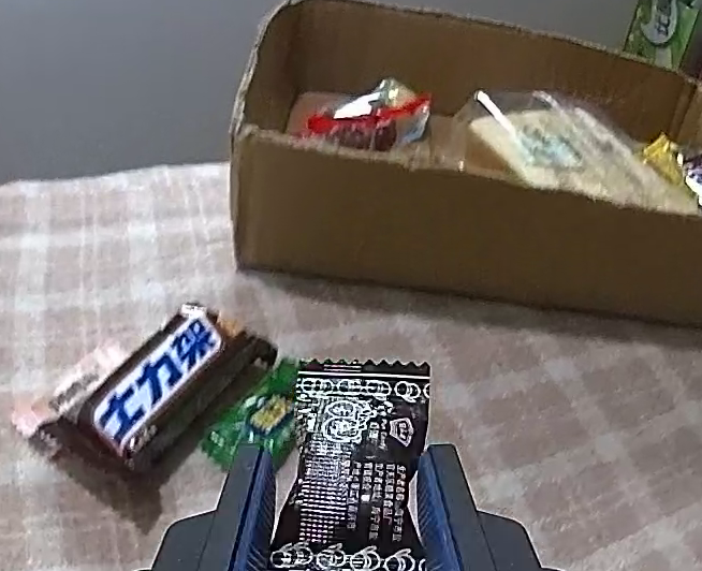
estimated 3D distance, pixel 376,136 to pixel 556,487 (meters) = 0.159
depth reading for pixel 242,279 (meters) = 0.265
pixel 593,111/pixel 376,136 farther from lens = pixel 593,111
